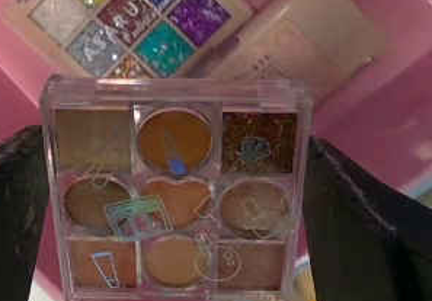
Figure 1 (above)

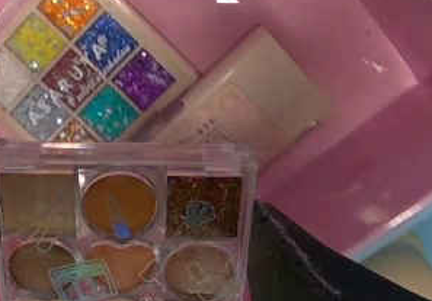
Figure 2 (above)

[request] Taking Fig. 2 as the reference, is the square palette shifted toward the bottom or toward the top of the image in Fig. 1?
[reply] toward the top
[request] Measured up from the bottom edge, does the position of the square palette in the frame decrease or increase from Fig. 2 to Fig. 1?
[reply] increase
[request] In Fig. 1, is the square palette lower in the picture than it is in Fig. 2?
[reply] no
